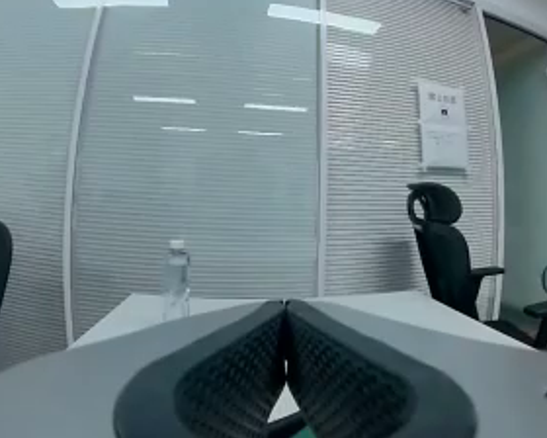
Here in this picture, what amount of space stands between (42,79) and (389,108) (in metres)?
1.66

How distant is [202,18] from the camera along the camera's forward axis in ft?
3.72

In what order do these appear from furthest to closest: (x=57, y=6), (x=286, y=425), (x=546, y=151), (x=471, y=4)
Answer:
(x=546, y=151), (x=471, y=4), (x=57, y=6), (x=286, y=425)

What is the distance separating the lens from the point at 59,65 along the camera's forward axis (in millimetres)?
1050

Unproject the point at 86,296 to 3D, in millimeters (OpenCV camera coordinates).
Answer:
(-791, 354, 1160)

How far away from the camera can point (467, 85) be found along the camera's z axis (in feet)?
4.49

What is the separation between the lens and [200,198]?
3.941ft

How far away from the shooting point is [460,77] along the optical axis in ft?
4.46

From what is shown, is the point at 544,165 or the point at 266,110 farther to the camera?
the point at 544,165

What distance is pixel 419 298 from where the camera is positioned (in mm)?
961

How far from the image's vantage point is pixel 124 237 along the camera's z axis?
116.7 cm

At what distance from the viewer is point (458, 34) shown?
134.4 cm

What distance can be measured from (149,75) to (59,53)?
47.2cm

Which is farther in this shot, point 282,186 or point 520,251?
point 520,251

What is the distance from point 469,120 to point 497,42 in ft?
3.01

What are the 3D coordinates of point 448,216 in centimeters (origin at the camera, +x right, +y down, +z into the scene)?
(60.9, 0.7, 94.4)

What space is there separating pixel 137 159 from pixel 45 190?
17.36 inches

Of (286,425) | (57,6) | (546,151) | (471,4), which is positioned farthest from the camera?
(546,151)

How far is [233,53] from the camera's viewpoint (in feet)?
3.84

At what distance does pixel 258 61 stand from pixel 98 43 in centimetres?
75.3

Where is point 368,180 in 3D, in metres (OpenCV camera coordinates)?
(0.437, -0.168, 1.310)

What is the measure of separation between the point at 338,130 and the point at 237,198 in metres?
0.55

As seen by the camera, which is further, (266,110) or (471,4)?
(471,4)
